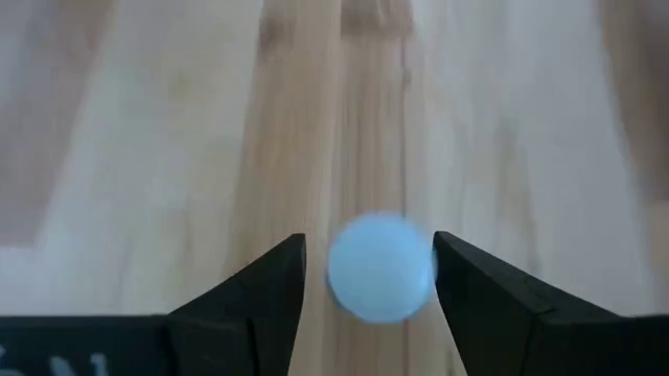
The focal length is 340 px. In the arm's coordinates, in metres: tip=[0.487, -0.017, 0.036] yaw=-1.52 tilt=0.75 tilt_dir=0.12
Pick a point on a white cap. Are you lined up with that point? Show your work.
White cap: at (381, 268)
Going straight down, the gripper lands at: (371, 247)
Offset right in the picture ≈ 0.000 m
Offset up in the picture ≈ -0.011 m
Picture right, in the arm's axes = (cos(yaw), sin(yaw)) = (cos(-1.52), sin(-1.52)) = (0.051, -0.999)
Picture up, in the arm's axes = (-sin(yaw), cos(yaw)) = (0.999, 0.051)
Move = offset right × picture right + offset up × picture up = 0.000 × (0.051, -0.999) + (-0.011) × (0.999, 0.051) = (-0.011, -0.001) m
New position = tip + move = (0.487, -0.017) + (-0.011, -0.001) = (0.476, -0.018) m
Distance to move = √((-0.011)² + (-0.001)²) = 0.011 m
Lined up (within 0.02 m)? 0.011 < 0.02, so yes
